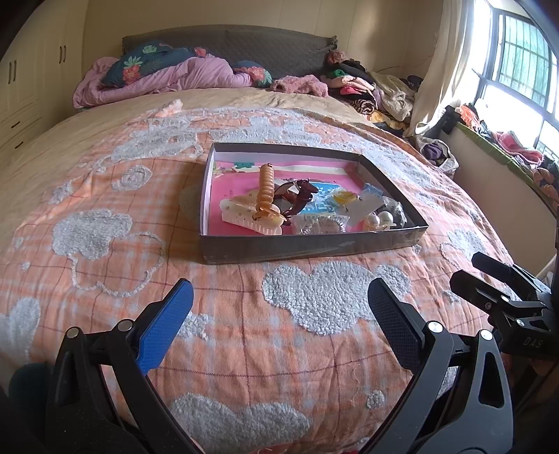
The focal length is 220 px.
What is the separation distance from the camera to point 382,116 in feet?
4.872

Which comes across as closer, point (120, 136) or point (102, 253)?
point (102, 253)

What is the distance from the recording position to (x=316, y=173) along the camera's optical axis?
385 millimetres

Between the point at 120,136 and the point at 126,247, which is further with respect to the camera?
the point at 120,136

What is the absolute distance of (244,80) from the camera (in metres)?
1.257

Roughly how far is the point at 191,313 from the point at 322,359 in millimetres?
122

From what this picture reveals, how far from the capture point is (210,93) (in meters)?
1.021

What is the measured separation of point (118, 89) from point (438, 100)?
7.817 ft

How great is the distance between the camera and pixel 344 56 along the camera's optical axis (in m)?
1.527

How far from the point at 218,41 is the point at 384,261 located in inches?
84.52

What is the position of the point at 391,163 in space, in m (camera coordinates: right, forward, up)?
(0.312, 0.524, 0.163)

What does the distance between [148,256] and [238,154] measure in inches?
9.44

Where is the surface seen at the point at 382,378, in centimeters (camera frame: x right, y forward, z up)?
(9.7, 14.6, -14.6)

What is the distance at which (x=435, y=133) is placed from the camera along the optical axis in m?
1.452

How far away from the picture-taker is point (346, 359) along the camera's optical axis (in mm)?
157

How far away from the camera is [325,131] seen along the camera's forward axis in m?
0.652

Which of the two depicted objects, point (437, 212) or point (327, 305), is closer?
point (327, 305)

